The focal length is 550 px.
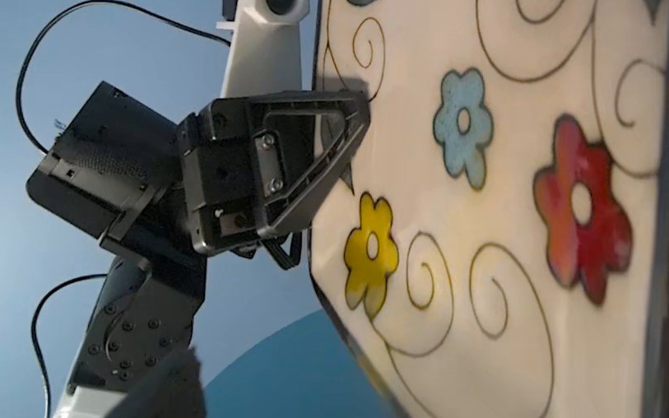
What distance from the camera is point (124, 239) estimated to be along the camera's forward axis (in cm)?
36.5

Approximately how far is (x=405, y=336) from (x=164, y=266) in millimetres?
202

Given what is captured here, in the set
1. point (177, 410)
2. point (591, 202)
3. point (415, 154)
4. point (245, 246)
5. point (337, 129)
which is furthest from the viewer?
point (245, 246)

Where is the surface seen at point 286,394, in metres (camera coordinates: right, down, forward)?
(-0.054, 0.227, 0.886)

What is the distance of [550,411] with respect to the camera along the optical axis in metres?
0.14

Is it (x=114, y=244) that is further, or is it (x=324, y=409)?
(x=324, y=409)

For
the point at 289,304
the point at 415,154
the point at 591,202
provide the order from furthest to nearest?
the point at 289,304 → the point at 415,154 → the point at 591,202

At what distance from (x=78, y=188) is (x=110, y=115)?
0.137 ft

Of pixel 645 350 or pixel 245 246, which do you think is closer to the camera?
pixel 645 350

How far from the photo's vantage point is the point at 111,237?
0.36m

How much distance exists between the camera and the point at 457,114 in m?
0.18

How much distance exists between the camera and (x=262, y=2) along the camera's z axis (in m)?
0.31

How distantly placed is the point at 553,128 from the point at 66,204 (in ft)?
0.99

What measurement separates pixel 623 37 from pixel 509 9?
0.04 metres

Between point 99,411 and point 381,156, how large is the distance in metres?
0.24

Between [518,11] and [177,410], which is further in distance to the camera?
[518,11]

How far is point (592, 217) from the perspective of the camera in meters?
0.12

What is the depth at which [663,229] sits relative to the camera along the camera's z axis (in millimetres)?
105

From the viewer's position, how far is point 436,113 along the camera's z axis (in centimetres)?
18.9

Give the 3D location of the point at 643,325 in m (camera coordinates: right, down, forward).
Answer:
(0.064, 0.022, 0.113)

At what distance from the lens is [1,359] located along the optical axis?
791 millimetres

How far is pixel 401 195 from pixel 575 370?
0.312 feet

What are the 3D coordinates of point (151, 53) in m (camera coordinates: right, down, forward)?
(-0.211, -0.177, 0.680)
